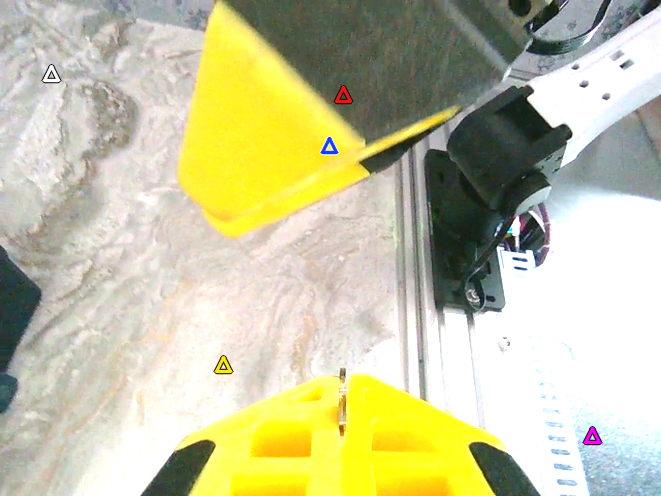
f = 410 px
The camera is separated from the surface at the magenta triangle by 34.0 cm.
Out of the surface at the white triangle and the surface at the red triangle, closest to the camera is the surface at the red triangle.
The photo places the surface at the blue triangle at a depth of 6.1 cm.
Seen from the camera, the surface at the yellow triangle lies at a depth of 31.9 cm.
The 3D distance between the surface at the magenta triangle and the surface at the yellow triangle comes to 31.5 cm.
